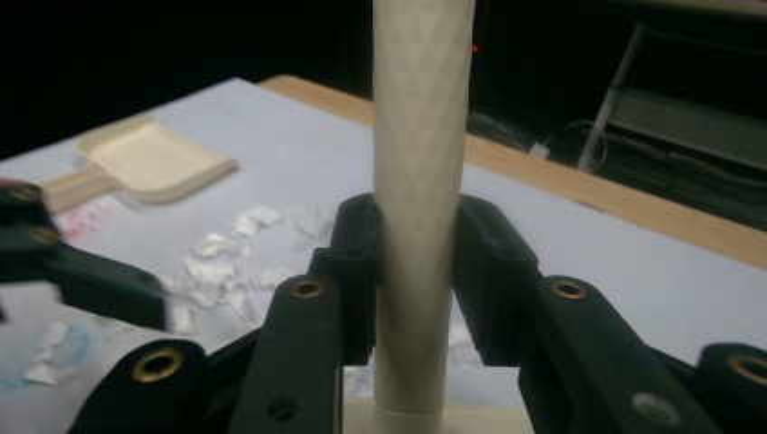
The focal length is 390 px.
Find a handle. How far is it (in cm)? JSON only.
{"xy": [84, 185], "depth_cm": 37.9}
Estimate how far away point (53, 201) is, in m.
0.363
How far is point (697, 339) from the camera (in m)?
0.277
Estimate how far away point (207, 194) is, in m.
0.397
